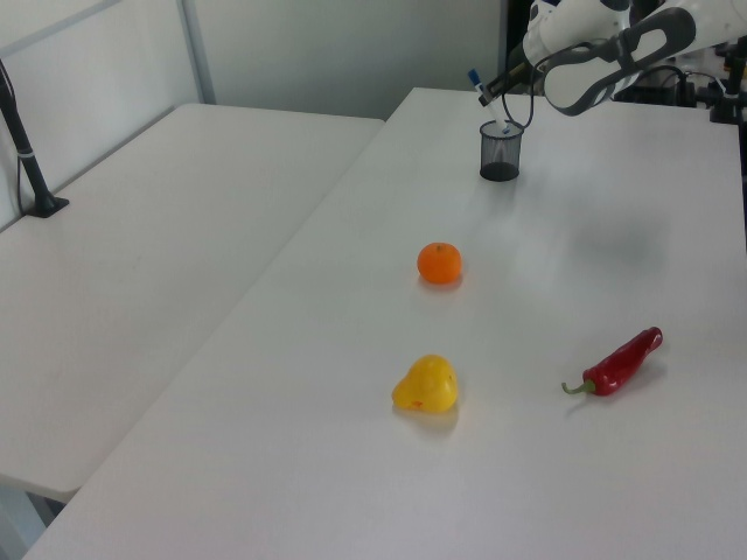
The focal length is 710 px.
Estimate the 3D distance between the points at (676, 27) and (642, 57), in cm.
6.1
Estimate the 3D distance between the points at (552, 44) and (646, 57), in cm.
21.6
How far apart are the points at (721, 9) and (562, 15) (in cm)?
27.3
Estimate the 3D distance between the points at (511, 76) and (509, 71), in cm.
0.9
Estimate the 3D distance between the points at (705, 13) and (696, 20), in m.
0.014
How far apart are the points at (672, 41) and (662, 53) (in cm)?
2.2
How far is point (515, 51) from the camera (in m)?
1.285
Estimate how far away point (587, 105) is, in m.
1.121
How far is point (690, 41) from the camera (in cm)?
98.0
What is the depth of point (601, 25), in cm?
112.9
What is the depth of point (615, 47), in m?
1.039
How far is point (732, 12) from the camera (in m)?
0.942
